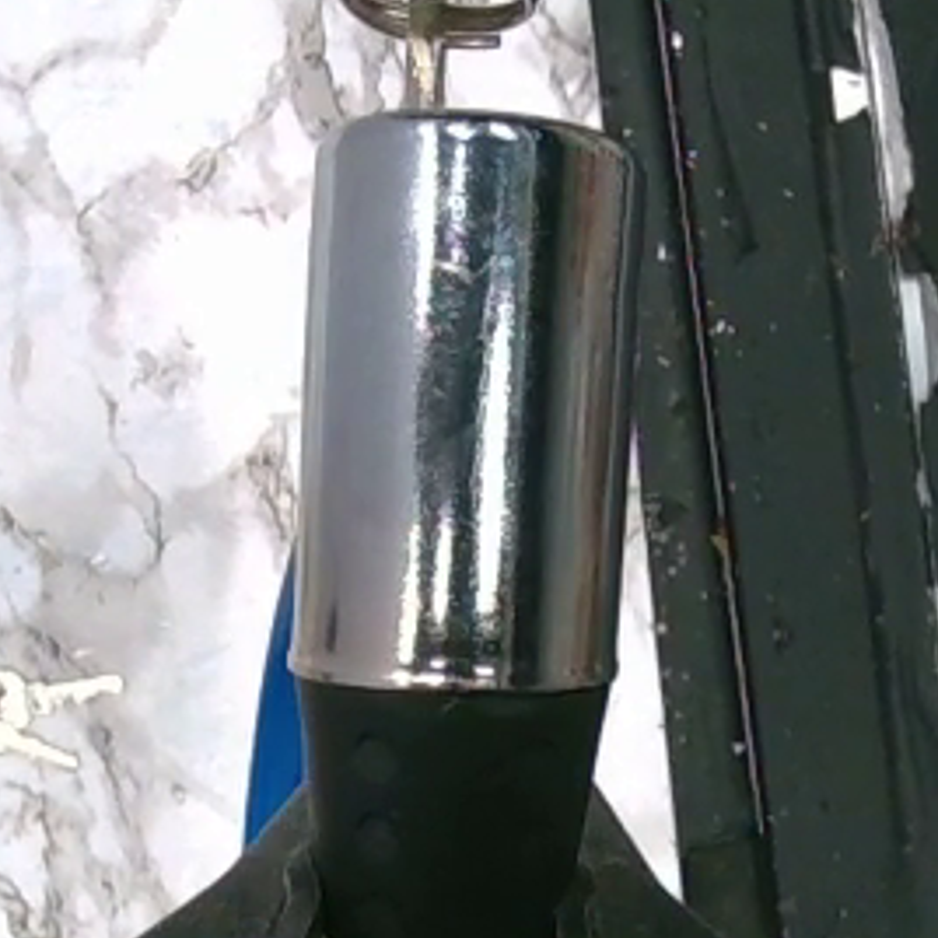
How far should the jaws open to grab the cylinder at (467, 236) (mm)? 24 millimetres
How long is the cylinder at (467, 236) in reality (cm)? 3.9 centimetres
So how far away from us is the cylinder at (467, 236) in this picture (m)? 0.092 metres
